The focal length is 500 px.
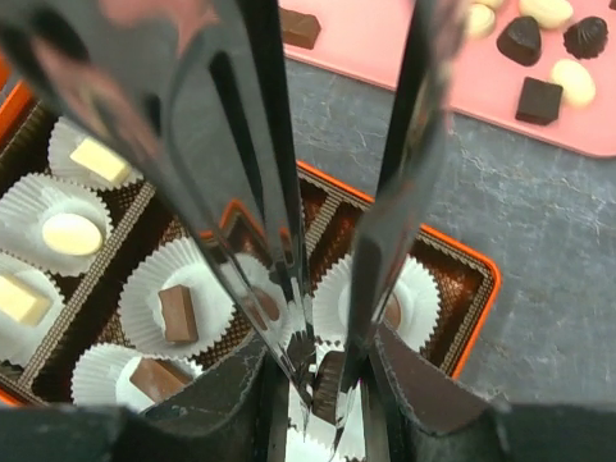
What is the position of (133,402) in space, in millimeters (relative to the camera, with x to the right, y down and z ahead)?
(-107, 106, 309)

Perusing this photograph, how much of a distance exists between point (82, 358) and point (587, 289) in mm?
322

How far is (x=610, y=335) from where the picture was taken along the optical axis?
311 mm

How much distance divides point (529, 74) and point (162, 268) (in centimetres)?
28.9

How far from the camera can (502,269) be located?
0.327 meters

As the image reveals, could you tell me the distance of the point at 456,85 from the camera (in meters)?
0.360

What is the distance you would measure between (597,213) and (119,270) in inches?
12.45

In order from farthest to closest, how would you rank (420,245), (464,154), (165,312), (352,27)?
(352,27), (464,154), (165,312), (420,245)

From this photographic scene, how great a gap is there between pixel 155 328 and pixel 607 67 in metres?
0.363

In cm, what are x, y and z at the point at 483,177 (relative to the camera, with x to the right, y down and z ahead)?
(12.2, -3.7, 34.4)

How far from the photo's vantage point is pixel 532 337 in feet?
1.034

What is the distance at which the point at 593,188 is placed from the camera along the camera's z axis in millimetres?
335

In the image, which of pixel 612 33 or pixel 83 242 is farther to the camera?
pixel 612 33

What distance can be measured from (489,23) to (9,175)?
0.348m

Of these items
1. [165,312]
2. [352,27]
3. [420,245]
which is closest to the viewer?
[420,245]

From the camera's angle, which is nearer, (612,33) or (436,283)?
(436,283)

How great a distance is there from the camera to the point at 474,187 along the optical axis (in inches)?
13.49

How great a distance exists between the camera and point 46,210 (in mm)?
343

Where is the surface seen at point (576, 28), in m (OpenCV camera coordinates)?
(0.193, -0.145, 0.351)

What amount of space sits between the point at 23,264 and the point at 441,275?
0.881 feet

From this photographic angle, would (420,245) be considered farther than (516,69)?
No

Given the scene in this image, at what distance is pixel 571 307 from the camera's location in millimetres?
317

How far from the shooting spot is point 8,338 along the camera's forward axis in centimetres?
32.2
